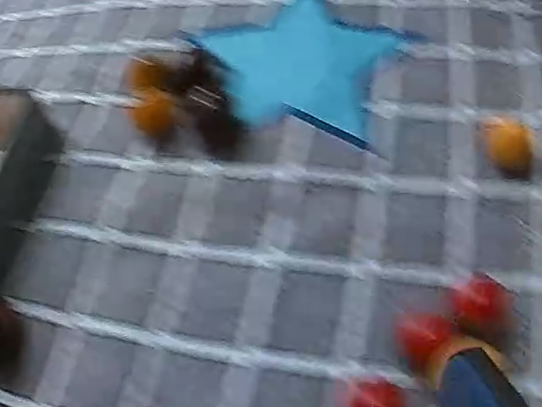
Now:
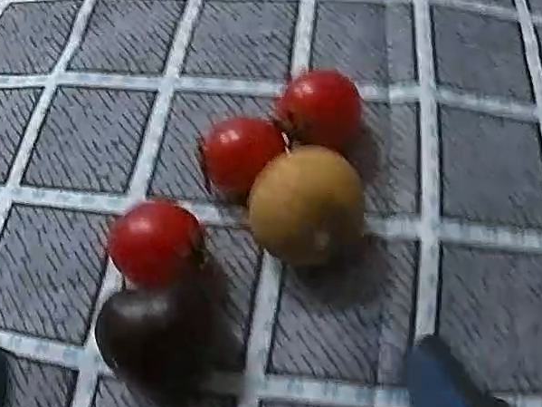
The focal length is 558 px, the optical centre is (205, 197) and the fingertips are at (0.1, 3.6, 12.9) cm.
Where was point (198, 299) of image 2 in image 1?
out of view
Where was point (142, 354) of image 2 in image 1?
out of view
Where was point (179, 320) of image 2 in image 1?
out of view
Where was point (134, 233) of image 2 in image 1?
[364, 406]
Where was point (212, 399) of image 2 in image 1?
out of view
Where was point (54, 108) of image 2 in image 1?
[268, 282]
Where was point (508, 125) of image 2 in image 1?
out of view
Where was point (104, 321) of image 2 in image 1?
out of view
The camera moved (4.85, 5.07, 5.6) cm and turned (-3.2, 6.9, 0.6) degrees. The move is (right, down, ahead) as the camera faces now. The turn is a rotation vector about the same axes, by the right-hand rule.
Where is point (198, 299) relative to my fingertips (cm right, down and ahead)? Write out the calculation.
In image 1: out of view, so can't triangulate
Estimated depth: about 11.5 cm
Right of the camera = (x - centre x) * depth / focal length = (198 - 205) * 11.5 / 558 = -0.1 cm
Down from the camera = (y - centre y) * depth / focal length = (299 - 197) * 11.5 / 558 = 2.1 cm
Offset = (right, down, depth) - fingertips = (-0.1, 2.1, 11.5) - (0.1, 3.6, 12.9) = (-0.2, -1.5, -1.4) cm
Between the fingers? no
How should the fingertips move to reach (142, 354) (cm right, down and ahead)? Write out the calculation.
In image 1: out of view, so can't triangulate
Estimated depth: about 11.1 cm
Right of the camera = (x - centre x) * depth / focal length = (142 - 205) * 11.1 / 558 = -1.3 cm
Down from the camera = (y - centre y) * depth / focal length = (354 - 197) * 11.1 / 558 = 3.1 cm
Offset = (right, down, depth) - fingertips = (-1.3, 3.1, 11.1) - (0.1, 3.6, 12.9) = (-1.4, -0.5, -1.8) cm
Between the fingers? yes
